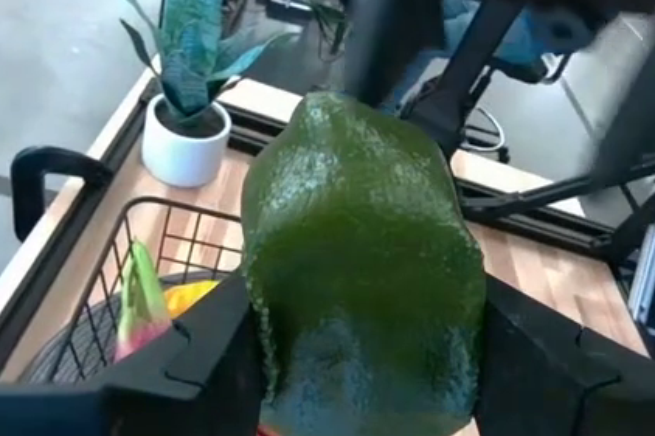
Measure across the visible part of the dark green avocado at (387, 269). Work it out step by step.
True span ~ 4.0 cm
Opposite edges: (247, 287), (482, 258)
Span in the image = sqrt((482 - 247)**2 + (287 - 258)**2) = 237 px
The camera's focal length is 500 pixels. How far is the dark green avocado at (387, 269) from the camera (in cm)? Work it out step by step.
Depth = focal length * true span / span in the image = 500 * 4.0 / 237 = 8.4 cm
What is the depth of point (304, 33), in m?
2.691
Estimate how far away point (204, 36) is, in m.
0.529
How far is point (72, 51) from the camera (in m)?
2.052
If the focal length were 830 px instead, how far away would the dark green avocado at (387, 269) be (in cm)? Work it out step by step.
Depth = focal length * true span / span in the image = 830 * 4.0 / 237 = 14.0 cm
